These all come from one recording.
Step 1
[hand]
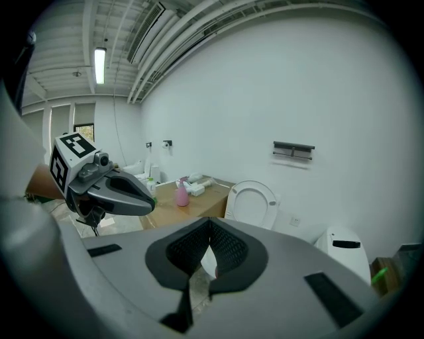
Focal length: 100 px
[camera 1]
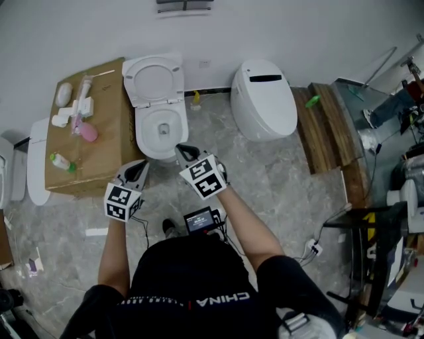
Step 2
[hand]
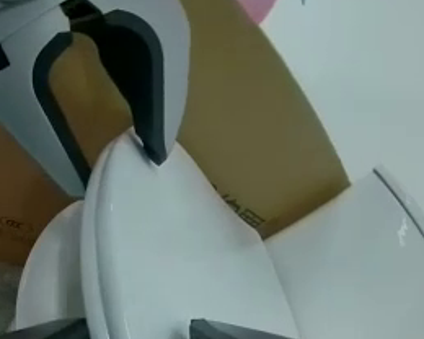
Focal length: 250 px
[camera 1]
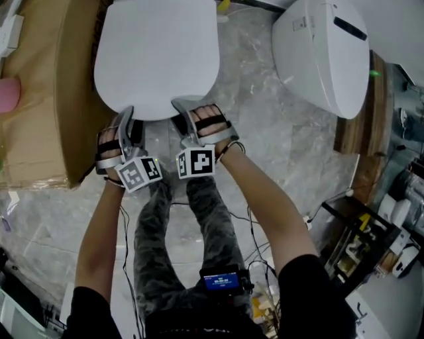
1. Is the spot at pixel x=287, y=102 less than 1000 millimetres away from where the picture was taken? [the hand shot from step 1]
Yes.
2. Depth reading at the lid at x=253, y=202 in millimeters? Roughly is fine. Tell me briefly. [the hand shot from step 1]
Roughly 668 millimetres.
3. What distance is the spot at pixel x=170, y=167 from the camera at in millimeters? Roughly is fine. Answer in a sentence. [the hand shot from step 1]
It's 1874 millimetres away.
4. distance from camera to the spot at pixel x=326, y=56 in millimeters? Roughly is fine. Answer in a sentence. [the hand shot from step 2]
I'd say 866 millimetres.
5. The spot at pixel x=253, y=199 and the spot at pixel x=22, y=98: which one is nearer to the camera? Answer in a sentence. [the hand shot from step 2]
That's the spot at pixel x=22, y=98.
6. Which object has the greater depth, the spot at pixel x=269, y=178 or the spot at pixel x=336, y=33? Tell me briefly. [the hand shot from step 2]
Looks like the spot at pixel x=336, y=33.
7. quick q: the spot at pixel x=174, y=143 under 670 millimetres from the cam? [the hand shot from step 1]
No.
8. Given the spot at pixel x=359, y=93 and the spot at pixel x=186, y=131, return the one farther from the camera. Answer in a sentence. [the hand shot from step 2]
My answer is the spot at pixel x=359, y=93.
